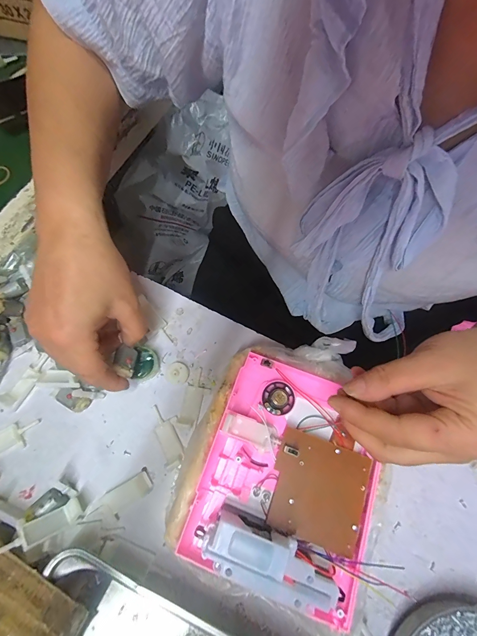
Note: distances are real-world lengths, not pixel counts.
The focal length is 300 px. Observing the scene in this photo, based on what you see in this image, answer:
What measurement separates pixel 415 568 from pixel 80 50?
0.51 meters

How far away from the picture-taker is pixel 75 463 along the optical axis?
277 mm

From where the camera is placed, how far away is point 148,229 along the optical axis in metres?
0.77

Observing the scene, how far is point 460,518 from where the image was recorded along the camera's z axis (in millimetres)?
268

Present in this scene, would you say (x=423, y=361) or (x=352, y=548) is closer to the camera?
(x=423, y=361)

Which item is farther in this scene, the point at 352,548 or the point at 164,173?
the point at 164,173

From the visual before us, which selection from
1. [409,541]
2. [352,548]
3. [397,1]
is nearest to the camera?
[397,1]

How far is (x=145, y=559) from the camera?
250mm

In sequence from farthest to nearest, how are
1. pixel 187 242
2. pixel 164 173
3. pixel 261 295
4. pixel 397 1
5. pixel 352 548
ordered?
pixel 187 242
pixel 164 173
pixel 261 295
pixel 352 548
pixel 397 1

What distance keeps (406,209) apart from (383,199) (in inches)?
0.97

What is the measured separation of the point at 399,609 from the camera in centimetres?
24.5

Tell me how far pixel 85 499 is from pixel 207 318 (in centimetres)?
19.9

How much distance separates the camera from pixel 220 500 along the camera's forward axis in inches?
9.54

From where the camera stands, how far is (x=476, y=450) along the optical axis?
0.569 ft

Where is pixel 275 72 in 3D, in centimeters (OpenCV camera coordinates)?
(2.2, -14.9, 18.2)

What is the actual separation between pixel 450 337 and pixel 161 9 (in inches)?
11.17

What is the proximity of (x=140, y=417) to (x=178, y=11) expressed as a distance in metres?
0.31

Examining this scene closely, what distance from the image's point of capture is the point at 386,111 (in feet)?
0.54

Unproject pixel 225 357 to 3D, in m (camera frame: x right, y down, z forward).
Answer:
(-0.013, 0.041, 0.314)

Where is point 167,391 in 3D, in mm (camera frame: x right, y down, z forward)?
(-70, 73, 299)

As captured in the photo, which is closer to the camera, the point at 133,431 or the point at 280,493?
the point at 280,493

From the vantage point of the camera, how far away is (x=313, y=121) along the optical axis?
16.7cm

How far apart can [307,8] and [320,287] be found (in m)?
0.18
